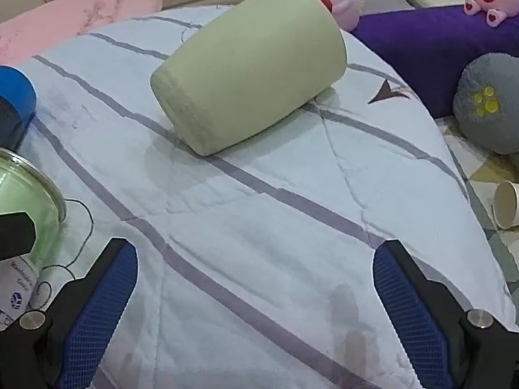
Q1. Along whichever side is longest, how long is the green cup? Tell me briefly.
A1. Somewhere around 11.1 centimeters.

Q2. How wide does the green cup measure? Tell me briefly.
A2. That'd be about 7.2 centimeters.

